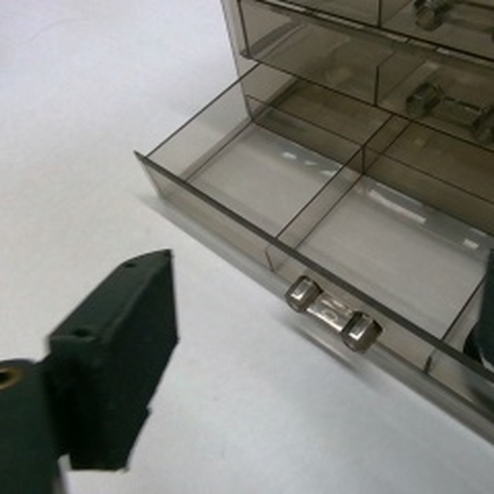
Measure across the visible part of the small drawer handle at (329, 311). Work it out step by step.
Actual size ≈ 3.4 cm
Edge pixels: (293, 286), (373, 341)
Size in the image = √((373 − 293)² + (341 − 286)²) = 97 px
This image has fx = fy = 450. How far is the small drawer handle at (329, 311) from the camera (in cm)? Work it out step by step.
Depth = focal length × actual size ÷ size in the image = 450 × 3.4 ÷ 97 = 15.8 cm
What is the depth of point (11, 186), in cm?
24.4
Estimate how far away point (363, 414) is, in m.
0.151
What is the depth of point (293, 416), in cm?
15.3
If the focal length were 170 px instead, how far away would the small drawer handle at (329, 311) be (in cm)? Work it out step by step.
Depth = focal length × actual size ÷ size in the image = 170 × 3.4 ÷ 97 = 6.0 cm
